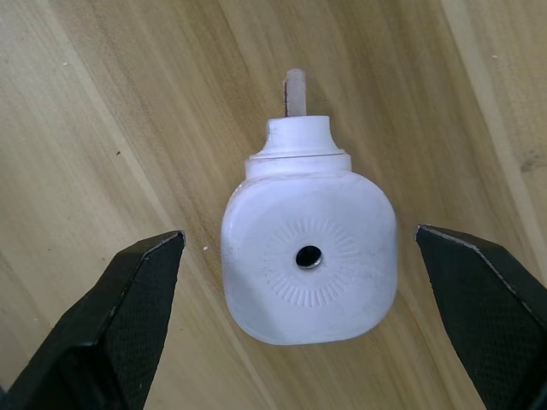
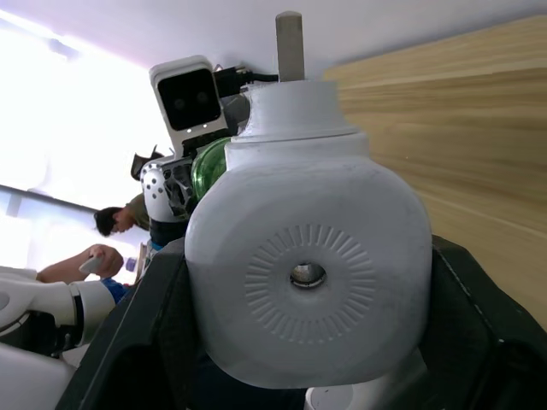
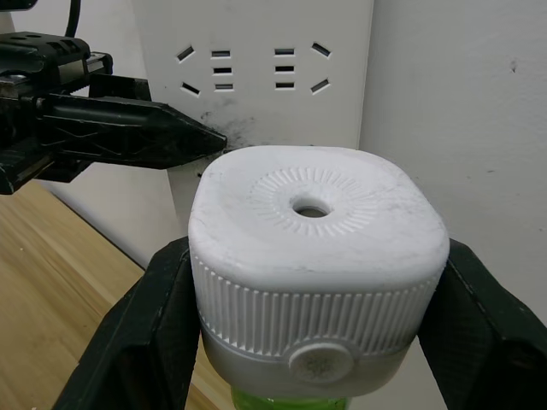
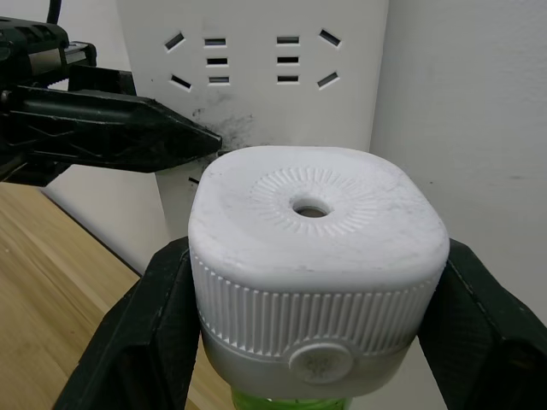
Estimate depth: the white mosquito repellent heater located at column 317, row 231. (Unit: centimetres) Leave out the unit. 6.8
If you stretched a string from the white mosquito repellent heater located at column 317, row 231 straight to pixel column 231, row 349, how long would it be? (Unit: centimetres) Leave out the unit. 3.1
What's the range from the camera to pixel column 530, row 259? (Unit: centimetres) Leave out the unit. 14.8
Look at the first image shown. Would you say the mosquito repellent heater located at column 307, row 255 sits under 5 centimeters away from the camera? No.
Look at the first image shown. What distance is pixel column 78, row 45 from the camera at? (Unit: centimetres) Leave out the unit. 11.4
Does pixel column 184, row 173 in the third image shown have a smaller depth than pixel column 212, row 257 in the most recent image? No.
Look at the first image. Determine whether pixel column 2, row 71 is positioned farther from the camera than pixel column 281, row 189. Yes.
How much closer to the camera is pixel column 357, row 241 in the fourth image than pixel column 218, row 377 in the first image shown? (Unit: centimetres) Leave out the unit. 7.3
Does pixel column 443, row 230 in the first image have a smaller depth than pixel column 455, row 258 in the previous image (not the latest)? No.
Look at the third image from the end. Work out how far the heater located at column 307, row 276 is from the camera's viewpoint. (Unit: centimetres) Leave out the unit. 8.4
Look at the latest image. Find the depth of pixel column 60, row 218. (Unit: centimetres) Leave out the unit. 46.4
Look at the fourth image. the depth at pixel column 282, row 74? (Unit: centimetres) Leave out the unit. 11.5
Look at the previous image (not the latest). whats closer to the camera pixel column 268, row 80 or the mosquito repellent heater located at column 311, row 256 mosquito repellent heater located at column 311, row 256
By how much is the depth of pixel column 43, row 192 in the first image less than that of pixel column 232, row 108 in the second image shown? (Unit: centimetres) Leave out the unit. 13.5
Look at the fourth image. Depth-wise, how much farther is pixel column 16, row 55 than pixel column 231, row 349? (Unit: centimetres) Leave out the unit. 3.9
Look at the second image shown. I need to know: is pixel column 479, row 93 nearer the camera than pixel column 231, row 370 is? No.
